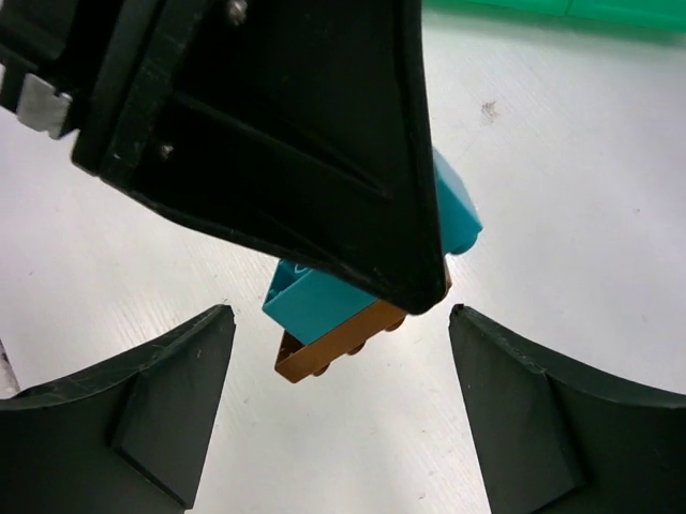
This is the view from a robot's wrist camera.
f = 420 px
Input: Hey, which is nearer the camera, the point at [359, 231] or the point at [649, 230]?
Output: The point at [359, 231]
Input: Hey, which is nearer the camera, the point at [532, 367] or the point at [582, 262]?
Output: The point at [532, 367]
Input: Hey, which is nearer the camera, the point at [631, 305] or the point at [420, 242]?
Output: The point at [420, 242]
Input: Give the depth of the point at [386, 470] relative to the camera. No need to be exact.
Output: 29 cm
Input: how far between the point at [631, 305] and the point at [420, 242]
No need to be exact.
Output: 29 cm
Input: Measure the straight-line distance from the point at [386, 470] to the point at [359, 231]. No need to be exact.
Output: 25 cm
